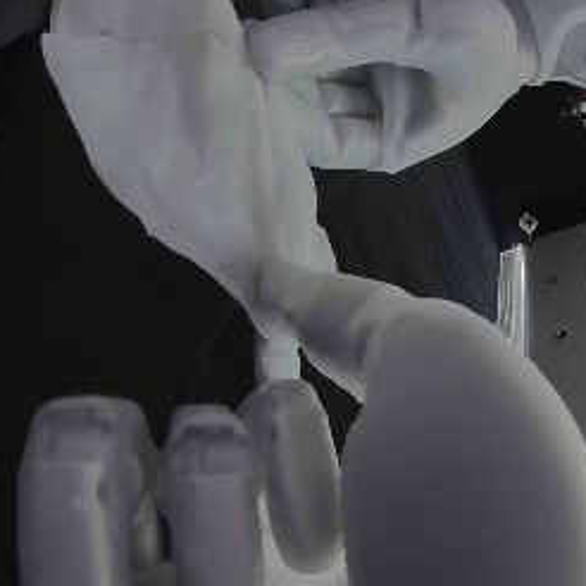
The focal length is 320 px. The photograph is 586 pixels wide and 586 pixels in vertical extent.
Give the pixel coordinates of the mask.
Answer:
(182, 117)

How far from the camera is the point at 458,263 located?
1.63m

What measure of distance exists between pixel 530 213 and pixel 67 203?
318.7 cm

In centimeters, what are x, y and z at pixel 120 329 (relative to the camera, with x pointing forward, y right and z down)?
(47.5, -27.5, 3.7)

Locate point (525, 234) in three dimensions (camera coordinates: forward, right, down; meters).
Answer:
(2.497, 2.119, -0.533)

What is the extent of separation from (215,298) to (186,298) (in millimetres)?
59

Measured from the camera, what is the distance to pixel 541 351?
5.420 ft

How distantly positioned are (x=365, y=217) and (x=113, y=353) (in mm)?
830

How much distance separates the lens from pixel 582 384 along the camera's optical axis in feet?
4.26

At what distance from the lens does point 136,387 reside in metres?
0.47

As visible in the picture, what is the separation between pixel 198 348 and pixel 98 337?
0.573ft

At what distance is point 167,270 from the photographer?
0.56 metres

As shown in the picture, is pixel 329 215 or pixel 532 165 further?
pixel 532 165

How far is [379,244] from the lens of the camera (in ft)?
3.52

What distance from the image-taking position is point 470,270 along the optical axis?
1.77 metres

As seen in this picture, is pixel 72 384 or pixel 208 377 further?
pixel 208 377

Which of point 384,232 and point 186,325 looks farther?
point 384,232

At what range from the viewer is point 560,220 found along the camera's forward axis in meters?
2.26
